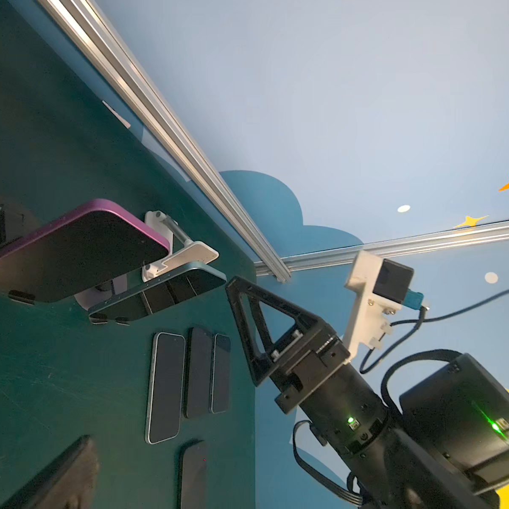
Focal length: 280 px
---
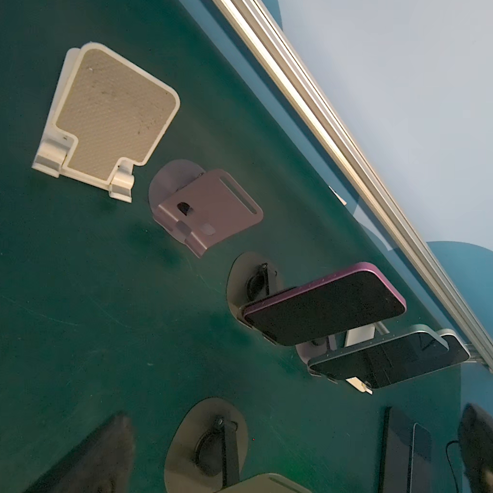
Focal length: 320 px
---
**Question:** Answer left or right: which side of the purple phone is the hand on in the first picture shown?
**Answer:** right

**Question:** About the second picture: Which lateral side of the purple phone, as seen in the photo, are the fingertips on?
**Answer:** left

